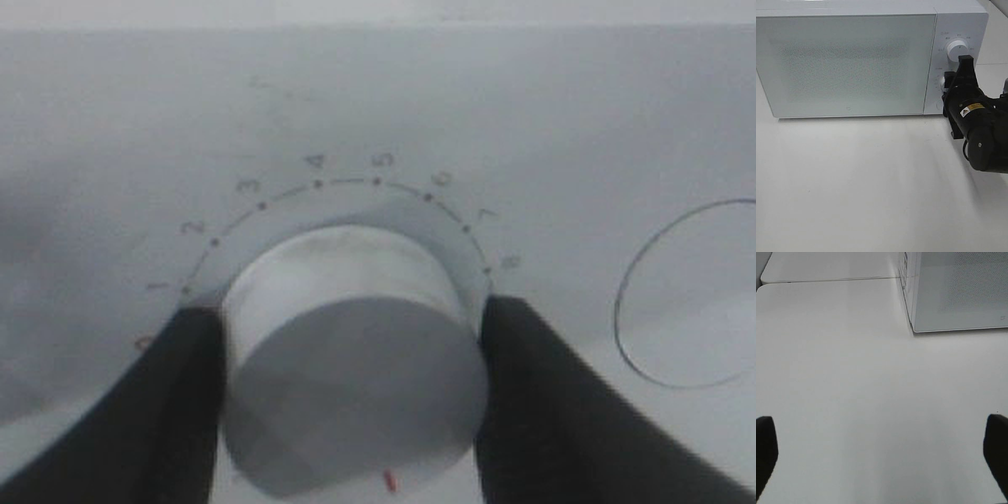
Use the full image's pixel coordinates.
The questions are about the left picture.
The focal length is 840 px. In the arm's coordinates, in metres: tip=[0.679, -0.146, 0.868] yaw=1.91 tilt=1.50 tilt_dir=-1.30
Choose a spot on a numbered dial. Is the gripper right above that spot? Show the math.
Numbered dial: pixel (346, 410)
Where the gripper would land: (338, 371)
Gap right in the image ≈ 0.012 m
Gap up in the image ≈ 0.002 m
Image right, in the arm's axes = (cos(yaw), sin(yaw)) = (cos(1.91), sin(1.91)) = (-0.333, 0.943)
Image up, in the arm's axes = (-sin(yaw), cos(yaw)) = (-0.943, -0.333)
Move = gap right × image right + gap up × image up = 0.012 × (-0.333, 0.943) + 0.002 × (-0.943, -0.333) = (-0.006, 0.011) m
Target = tip + move = (0.679, -0.146) + (-0.006, 0.011) = (0.673, -0.135) m
Distance to move = √((-0.006)² + 0.011²) = 0.013 m
Lined up (within 0.02 m)? 0.013 < 0.02, so yes
